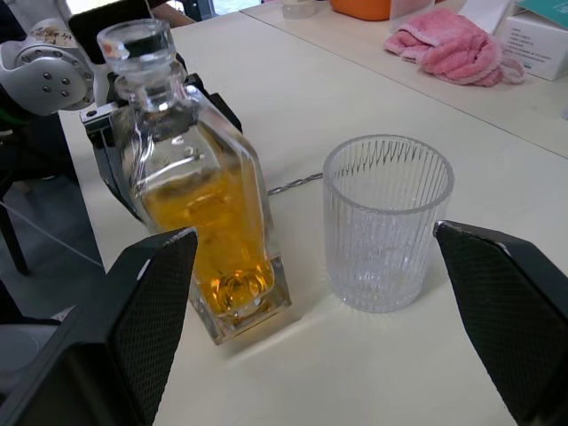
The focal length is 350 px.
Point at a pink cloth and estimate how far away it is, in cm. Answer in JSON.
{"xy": [453, 49], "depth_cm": 43.4}
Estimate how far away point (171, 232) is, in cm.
8.9
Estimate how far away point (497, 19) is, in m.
0.560
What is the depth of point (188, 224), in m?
0.159
